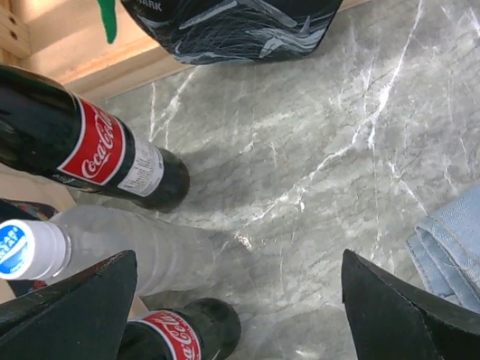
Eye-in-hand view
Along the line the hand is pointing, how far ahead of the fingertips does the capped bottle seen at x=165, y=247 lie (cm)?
7.1
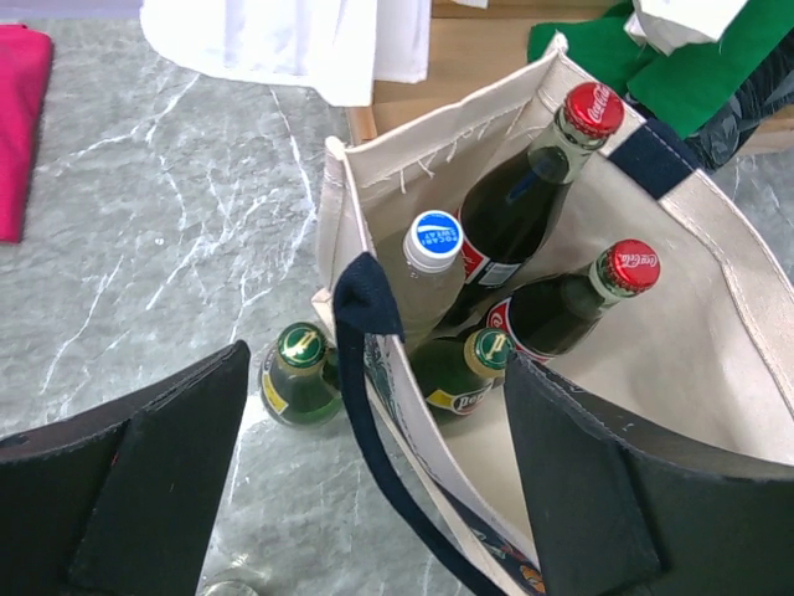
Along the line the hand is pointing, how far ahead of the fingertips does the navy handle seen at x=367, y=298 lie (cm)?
4.6
